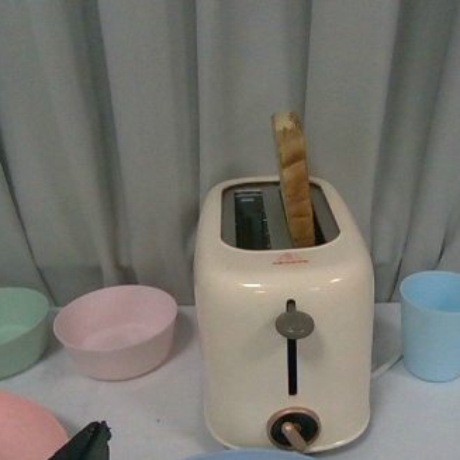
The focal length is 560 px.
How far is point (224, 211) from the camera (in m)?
0.47
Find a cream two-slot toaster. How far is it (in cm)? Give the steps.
Position in the image: (286, 312)
Edge pixels: (197, 314), (373, 314)
Span in pixels = 373 - 197 = 176 px
True span ≈ 12.4 cm
Distance from the camera = focal length × true span / span in pixels = 560 × 12.4 / 176 = 39.5 cm
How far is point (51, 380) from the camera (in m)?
0.54
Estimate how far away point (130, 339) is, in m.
0.59
